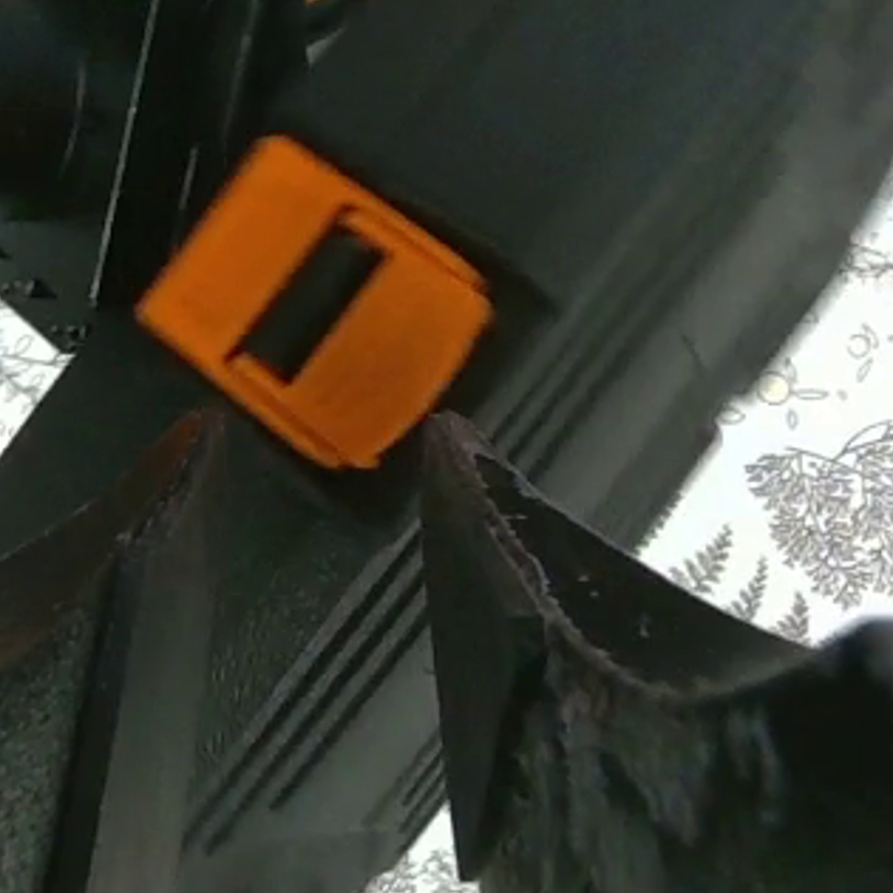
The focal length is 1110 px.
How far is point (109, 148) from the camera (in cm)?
19.5
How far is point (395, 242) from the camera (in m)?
0.16
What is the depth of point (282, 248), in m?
0.16
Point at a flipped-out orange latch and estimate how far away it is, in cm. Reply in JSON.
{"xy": [386, 352], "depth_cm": 15.7}
